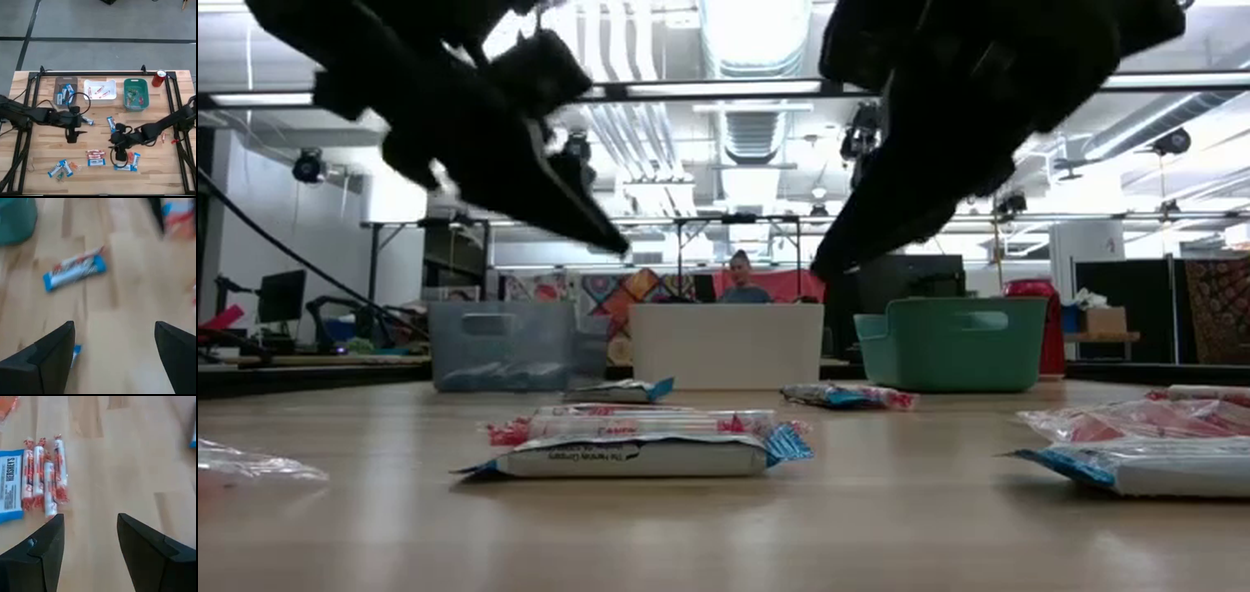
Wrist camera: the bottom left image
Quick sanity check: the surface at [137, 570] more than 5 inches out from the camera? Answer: no
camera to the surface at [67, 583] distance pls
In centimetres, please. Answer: 15.7 centimetres
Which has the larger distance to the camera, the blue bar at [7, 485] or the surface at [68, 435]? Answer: the surface at [68, 435]
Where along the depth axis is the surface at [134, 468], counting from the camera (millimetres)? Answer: 209 millimetres
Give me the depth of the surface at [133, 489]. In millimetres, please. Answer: 198 millimetres
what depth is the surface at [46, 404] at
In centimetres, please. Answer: 24.4 centimetres
